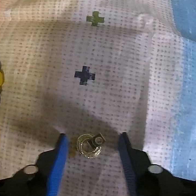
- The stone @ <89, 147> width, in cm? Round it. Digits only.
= 2
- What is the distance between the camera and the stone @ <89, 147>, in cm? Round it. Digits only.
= 12
